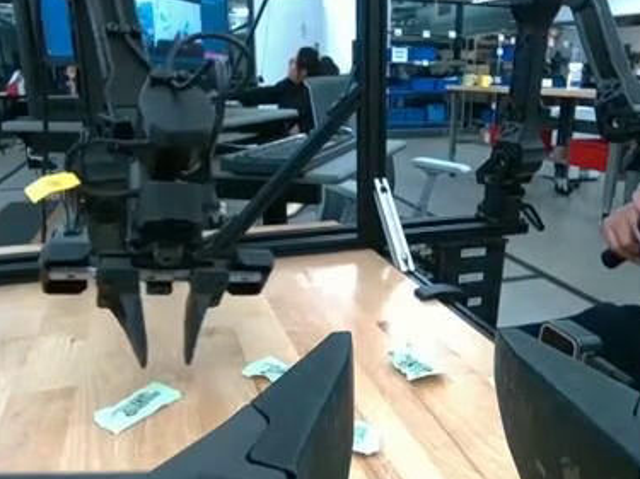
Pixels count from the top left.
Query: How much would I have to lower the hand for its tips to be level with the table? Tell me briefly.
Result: The drop is 20.3 cm.
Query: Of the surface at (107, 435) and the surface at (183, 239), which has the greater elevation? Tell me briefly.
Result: The surface at (183, 239) is higher.
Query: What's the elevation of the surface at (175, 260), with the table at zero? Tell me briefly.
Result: It's 9.7 cm up.
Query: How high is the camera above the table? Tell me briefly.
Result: The camera is at 25.6 cm.
